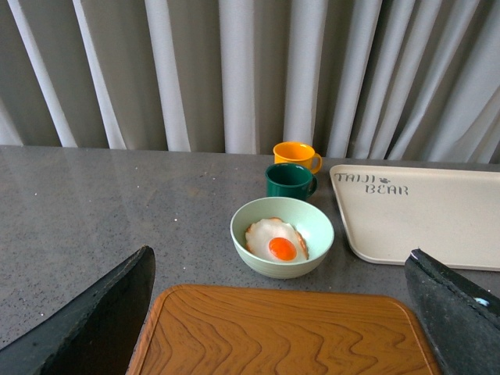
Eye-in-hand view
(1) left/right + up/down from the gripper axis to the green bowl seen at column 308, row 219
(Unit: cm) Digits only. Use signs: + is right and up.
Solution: 7.5, -18.4
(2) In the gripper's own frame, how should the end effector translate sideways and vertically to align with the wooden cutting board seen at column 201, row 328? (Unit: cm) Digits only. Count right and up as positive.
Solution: -5.8, -21.5
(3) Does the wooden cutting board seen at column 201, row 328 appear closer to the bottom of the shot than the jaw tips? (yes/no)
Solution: yes
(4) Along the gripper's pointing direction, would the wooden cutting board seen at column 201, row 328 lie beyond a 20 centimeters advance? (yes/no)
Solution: no
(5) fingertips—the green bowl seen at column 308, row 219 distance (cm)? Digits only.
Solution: 34.8
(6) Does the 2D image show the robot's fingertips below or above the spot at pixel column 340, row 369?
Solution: above
